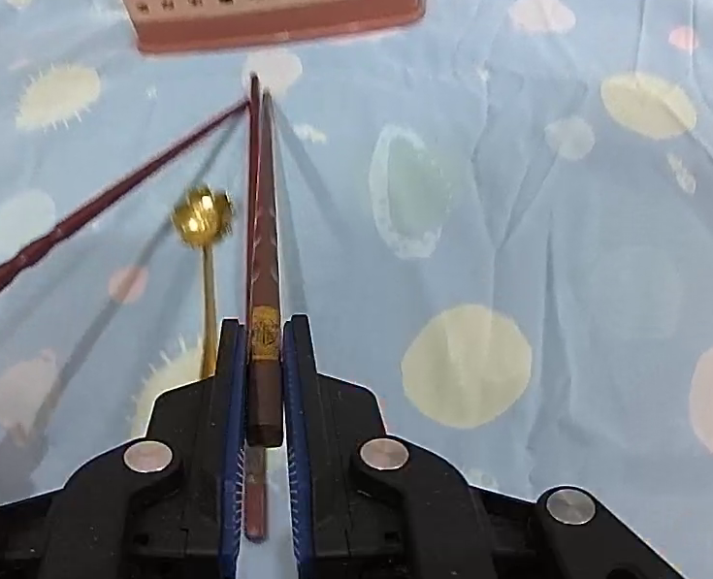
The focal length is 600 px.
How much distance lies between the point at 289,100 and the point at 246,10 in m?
0.070

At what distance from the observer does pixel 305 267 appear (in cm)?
24.4

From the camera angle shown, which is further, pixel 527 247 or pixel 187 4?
pixel 187 4

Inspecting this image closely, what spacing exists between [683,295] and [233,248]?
18.7 centimetres

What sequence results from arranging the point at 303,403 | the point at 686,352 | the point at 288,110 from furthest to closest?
the point at 288,110, the point at 686,352, the point at 303,403

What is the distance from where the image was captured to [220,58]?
1.078 feet

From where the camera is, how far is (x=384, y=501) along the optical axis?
3.10 inches

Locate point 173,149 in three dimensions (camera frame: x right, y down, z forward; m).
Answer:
(-0.093, -0.070, 0.291)

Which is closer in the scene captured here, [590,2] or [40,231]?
[40,231]

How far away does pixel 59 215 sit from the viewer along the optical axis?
27.7 cm

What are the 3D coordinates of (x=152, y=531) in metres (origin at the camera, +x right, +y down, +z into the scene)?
(-0.025, 0.032, 0.070)

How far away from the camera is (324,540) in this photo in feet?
0.234

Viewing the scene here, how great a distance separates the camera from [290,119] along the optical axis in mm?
292

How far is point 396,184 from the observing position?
0.262m

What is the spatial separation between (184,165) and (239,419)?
0.219 metres

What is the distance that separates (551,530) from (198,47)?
344 mm

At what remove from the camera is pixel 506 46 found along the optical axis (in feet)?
0.981

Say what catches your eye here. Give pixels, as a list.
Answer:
- chopstick [259,219]
